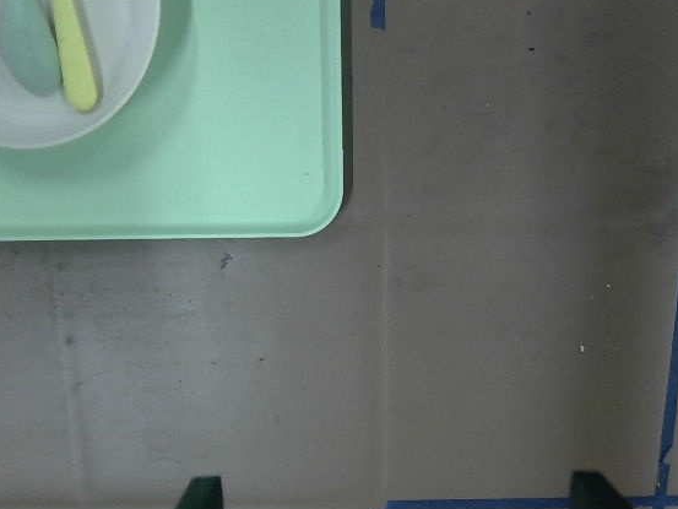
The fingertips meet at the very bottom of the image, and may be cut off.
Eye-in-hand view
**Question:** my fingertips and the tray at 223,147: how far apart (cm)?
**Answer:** 31.2 centimetres.

